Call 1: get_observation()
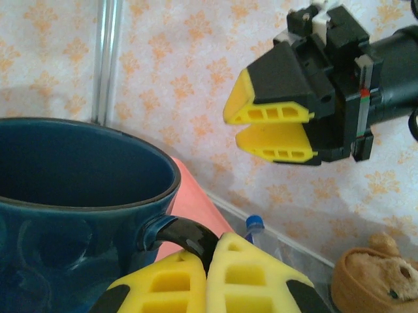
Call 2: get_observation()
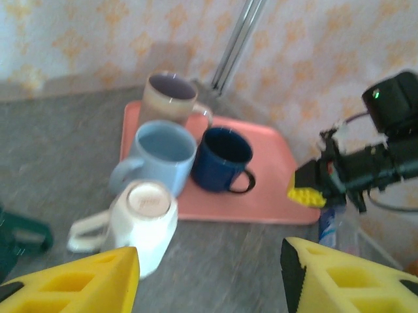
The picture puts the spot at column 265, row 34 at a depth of 25.6 inches.
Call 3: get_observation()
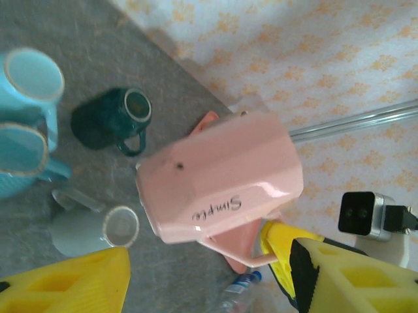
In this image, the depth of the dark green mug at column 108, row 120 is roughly 13.8 inches.
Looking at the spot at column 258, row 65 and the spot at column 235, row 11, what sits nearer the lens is the spot at column 235, row 11.
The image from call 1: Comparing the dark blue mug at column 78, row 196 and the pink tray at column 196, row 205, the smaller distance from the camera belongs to the dark blue mug.
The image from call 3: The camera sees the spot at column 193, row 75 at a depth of 27.0 inches.
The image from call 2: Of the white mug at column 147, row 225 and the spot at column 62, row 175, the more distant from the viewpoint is the spot at column 62, row 175.
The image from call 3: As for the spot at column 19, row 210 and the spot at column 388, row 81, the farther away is the spot at column 388, row 81.
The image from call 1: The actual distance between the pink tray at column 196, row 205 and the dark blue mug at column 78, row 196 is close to 14.1 inches.
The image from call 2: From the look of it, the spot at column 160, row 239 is 10.5 inches from the camera.
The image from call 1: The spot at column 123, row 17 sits 21.5 inches from the camera.
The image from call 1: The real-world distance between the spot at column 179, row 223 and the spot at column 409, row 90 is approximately 6.6 inches.
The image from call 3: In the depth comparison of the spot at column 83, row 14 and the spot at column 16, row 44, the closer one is the spot at column 16, row 44.
